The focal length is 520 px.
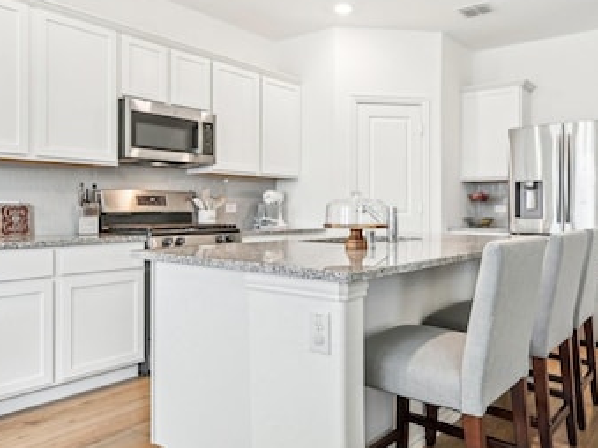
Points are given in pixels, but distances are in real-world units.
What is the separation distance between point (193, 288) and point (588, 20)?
4.11 meters

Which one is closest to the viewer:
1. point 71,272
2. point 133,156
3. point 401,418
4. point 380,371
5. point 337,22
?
point 380,371

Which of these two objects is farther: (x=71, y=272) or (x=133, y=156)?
(x=133, y=156)

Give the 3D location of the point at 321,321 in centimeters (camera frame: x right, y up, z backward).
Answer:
(7, -27, -146)

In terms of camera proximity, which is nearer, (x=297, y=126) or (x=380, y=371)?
(x=380, y=371)

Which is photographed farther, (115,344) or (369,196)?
(369,196)

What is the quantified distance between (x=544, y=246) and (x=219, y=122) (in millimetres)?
3007

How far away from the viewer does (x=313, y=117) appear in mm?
4691

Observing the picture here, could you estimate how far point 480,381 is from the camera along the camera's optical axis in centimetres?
141

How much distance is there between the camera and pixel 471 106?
15.7 feet

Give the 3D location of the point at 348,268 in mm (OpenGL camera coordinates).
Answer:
(142, -123, -1430)

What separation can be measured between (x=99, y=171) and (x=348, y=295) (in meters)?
2.75

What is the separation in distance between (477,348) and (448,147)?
3.50 meters

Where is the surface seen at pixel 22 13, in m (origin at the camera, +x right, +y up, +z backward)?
(-1.51, 1.17, -2.96)

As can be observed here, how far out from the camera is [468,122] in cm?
482

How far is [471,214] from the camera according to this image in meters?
5.04

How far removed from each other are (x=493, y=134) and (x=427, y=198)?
0.89 m

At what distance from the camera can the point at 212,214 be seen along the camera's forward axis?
4.23 metres

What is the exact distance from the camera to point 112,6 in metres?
3.71

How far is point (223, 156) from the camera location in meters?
4.17

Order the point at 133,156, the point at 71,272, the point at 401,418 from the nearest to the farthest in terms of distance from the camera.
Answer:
the point at 401,418, the point at 71,272, the point at 133,156

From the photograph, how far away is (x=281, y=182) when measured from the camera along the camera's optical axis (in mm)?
4922

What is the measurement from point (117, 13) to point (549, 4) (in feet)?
10.7
